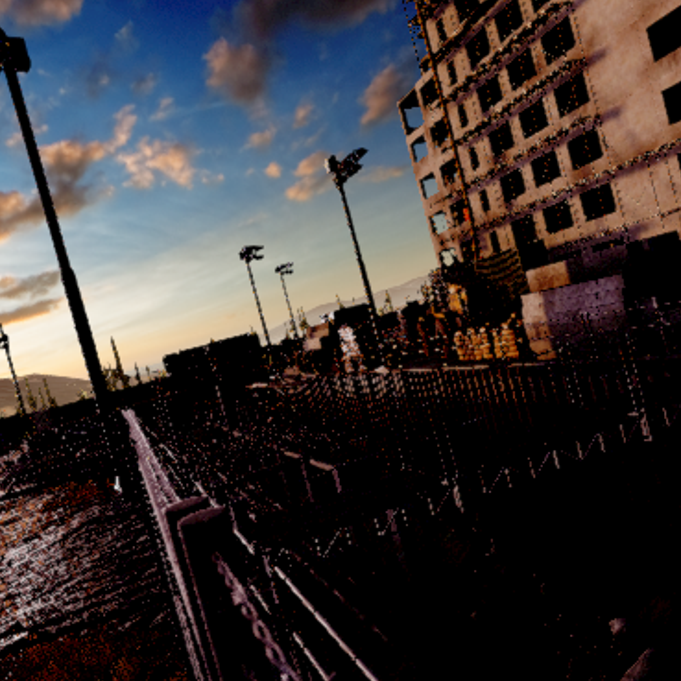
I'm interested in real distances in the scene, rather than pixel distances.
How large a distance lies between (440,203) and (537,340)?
45674 millimetres

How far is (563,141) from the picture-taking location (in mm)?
47980

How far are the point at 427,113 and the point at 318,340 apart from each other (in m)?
29.2

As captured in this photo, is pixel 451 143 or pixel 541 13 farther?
pixel 451 143

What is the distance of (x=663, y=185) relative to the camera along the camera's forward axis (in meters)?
41.8

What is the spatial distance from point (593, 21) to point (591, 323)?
3393cm

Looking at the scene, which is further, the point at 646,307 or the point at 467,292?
the point at 467,292

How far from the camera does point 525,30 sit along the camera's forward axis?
4643 cm

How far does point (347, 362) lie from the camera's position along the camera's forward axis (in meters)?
36.0

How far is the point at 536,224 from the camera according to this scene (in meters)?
52.6

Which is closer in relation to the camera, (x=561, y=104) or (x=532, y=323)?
(x=532, y=323)

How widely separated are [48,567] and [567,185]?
44.9 metres

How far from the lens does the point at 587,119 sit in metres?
44.8

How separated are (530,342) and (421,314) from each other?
14905mm

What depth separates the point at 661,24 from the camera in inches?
1630

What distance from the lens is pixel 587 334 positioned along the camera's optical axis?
18.6 meters

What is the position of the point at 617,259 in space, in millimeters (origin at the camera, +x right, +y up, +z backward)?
(7635, 2221, -17890)

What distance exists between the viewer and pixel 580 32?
44496 mm

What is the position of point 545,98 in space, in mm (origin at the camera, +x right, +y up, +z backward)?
(15266, 18358, -48557)

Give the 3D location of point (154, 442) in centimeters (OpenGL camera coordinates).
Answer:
(-573, -312, -1728)

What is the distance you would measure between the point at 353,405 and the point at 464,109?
3457cm

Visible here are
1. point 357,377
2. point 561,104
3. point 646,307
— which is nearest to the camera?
point 646,307

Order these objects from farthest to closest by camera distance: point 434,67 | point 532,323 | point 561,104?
point 434,67
point 561,104
point 532,323
